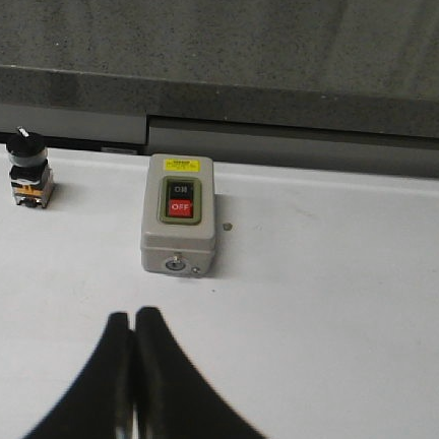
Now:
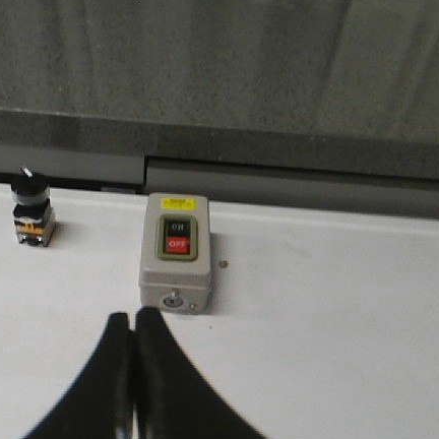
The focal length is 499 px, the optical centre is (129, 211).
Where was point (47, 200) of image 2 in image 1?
[45, 161]
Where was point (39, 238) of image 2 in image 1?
[37, 199]
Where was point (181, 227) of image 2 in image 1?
[184, 189]
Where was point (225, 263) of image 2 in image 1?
[229, 226]
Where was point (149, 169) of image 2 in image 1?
[152, 128]
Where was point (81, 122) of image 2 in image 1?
[80, 79]
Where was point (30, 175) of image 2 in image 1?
[27, 135]
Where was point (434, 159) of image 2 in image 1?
out of view
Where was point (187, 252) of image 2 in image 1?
[190, 215]
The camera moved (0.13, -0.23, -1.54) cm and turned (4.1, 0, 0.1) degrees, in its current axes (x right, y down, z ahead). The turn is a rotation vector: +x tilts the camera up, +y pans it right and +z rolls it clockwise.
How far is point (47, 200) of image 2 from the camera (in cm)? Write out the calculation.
Match in image 1: (45, 161)
Lens distortion: small
With the camera's turn undone = (45, 161) rotated by (-4.1, 0, -0.1) degrees = (45, 197)
Parallax in y = 197 − 200 = -3 px, too small to triangulate
Depth by eye ≈ 46.7 cm
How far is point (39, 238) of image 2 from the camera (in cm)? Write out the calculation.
Match in image 1: (37, 199)
Lens distortion: small
With the camera's turn undone = (37, 199) rotated by (-4.1, 0, -0.1) degrees = (37, 235)
Parallax in y = 235 − 238 = -3 px, too small to triangulate
Depth by eye ≈ 47.4 cm
